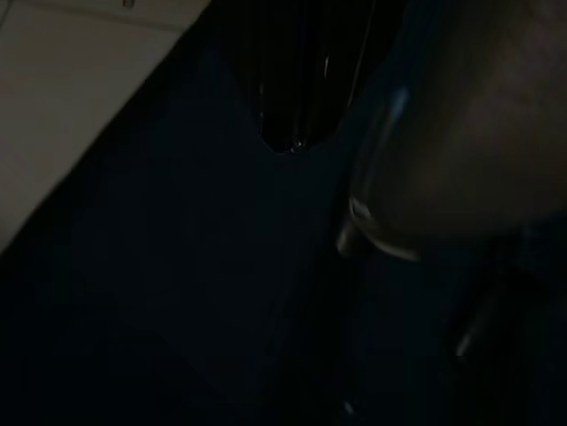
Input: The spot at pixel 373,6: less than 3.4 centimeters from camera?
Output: no
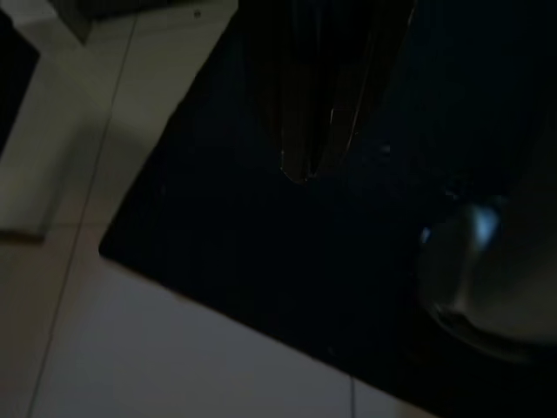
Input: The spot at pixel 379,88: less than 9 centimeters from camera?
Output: yes
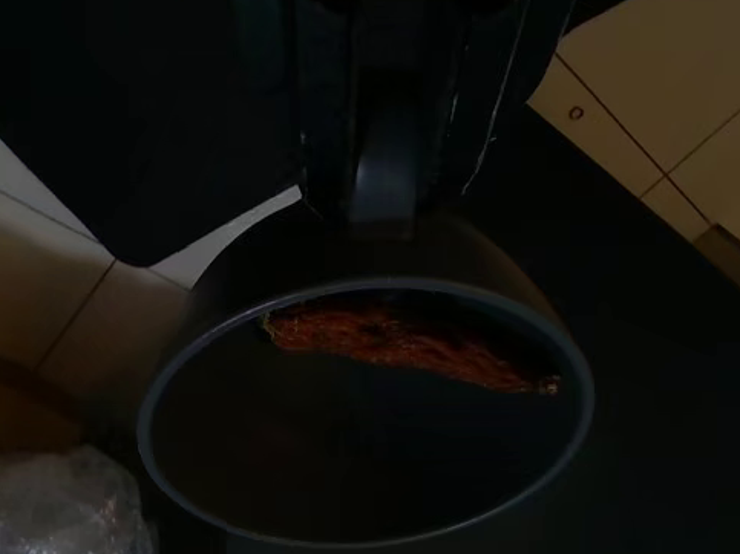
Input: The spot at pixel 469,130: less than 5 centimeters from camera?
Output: no
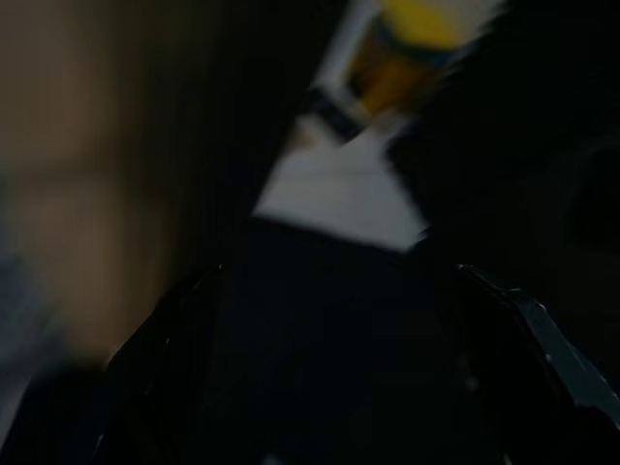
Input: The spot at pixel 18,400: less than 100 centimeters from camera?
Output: yes
